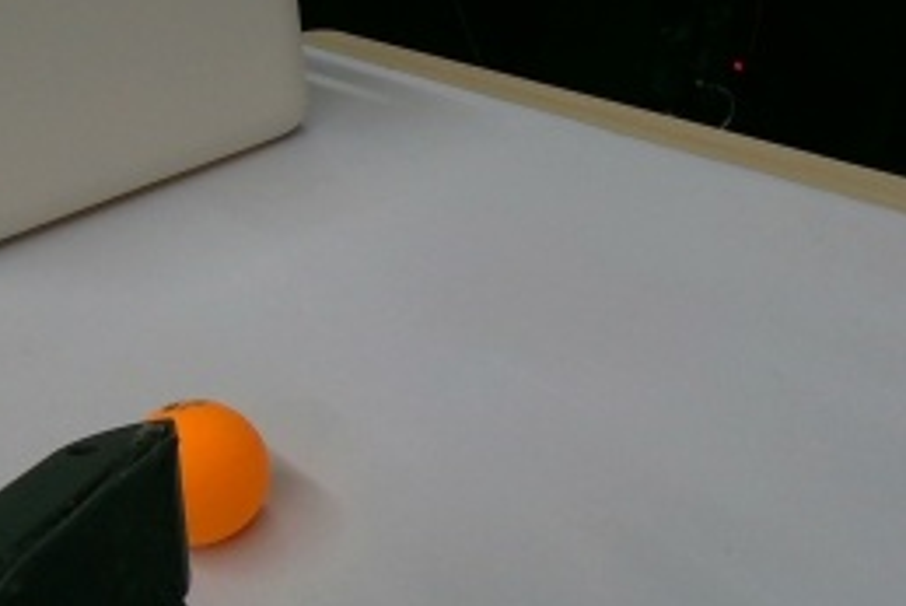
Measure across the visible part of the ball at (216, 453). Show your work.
Actual size ≈ 3.8 cm
Edge pixels: (202, 400), (238, 535)
Size in pixels = √((238 − 202)² + (535 − 400)²) = 140 px
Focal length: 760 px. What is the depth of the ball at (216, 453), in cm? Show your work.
Depth = focal length × actual size / size in pixels = 760 × 3.8 / 140 = 20.6 cm
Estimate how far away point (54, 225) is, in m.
0.371
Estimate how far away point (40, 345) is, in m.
0.295
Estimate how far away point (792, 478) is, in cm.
23.6
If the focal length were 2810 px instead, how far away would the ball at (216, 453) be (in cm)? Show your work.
Depth = focal length × actual size / size in pixels = 2810 × 3.8 / 140 = 76.3 cm
